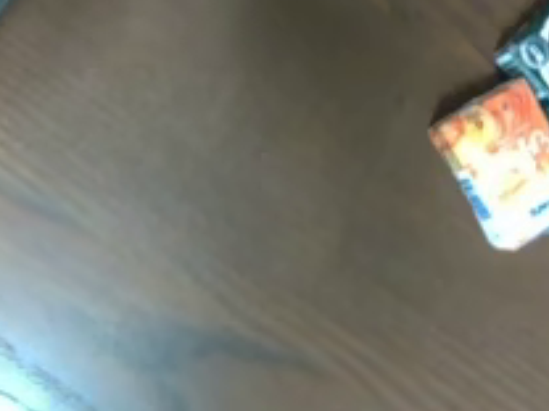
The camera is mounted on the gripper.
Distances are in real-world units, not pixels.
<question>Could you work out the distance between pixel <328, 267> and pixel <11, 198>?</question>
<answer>~6 inches</answer>
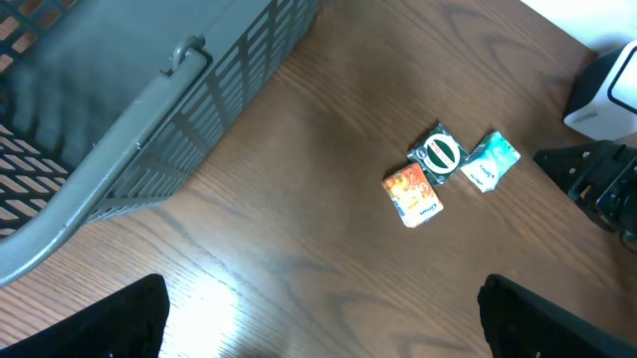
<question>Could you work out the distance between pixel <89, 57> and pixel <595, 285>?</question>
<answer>~31 inches</answer>
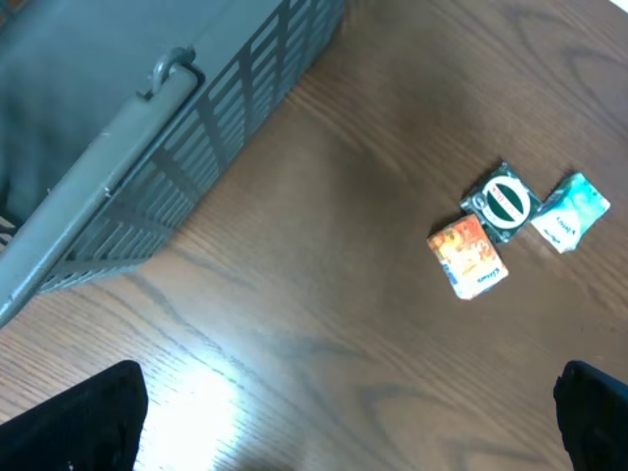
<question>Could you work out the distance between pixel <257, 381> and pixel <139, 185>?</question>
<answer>~10 inches</answer>
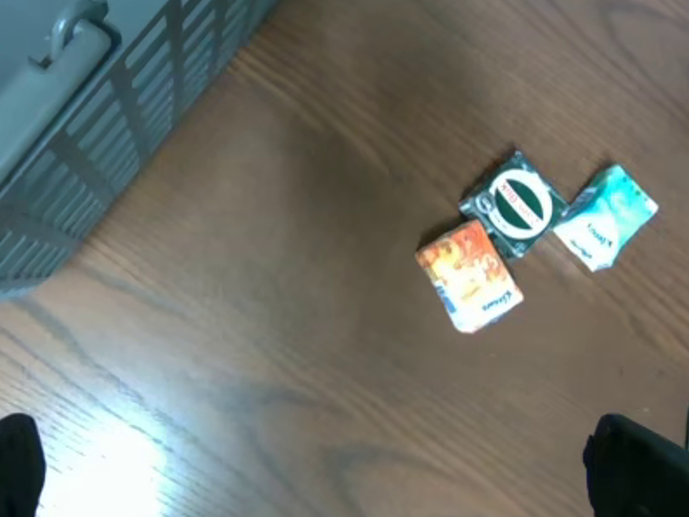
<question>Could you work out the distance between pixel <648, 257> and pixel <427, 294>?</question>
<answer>~8 inches</answer>
